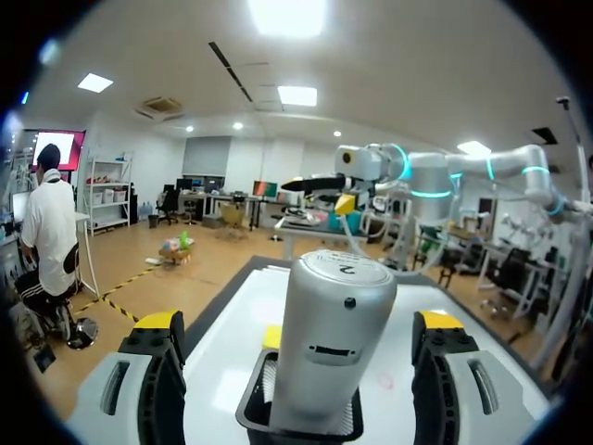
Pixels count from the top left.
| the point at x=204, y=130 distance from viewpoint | 4.3 meters |
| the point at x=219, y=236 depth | 3.7 meters |
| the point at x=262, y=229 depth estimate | 4.8 meters |
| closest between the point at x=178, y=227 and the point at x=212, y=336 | the point at x=212, y=336 |
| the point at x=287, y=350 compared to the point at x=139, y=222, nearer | the point at x=287, y=350 |
